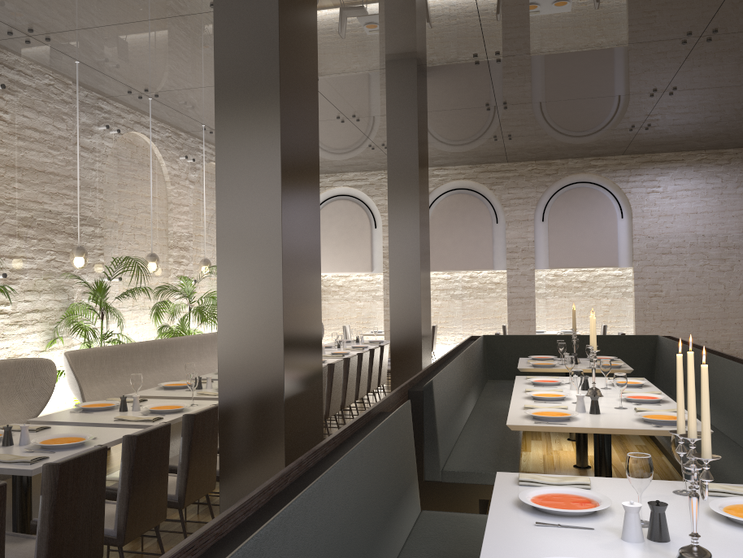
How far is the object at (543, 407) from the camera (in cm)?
477.1
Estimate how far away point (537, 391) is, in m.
5.55
